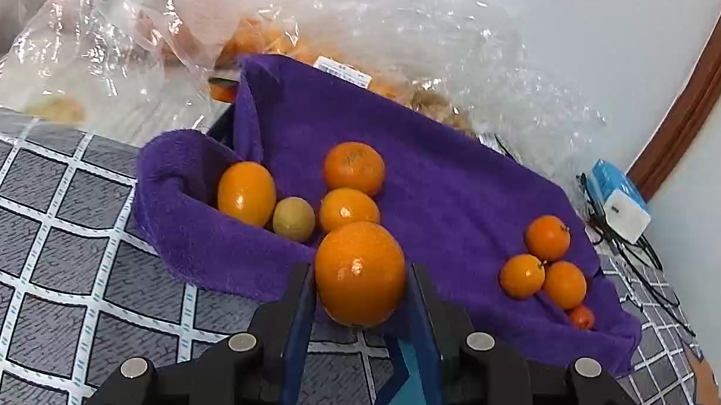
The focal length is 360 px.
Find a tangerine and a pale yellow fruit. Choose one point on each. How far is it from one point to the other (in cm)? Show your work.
Tangerine: pixel (360, 262), depth ~ 11.1 cm
Pale yellow fruit: pixel (294, 219), depth ~ 18.4 cm
Difference across the image ~ 3.4 cm
Depth difference = 18.4 - 11.1 = 7.3 cm
Straight-line distance = sqrt(difference across the image**2 + depth difference**2) = sqrt(3.4**2 + 7.3**2) = 8.1 cm
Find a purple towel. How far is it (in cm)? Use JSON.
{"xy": [459, 203], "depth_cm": 30.1}
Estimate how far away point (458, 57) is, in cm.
40.4
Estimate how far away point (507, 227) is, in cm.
30.8
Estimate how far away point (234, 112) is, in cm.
21.6
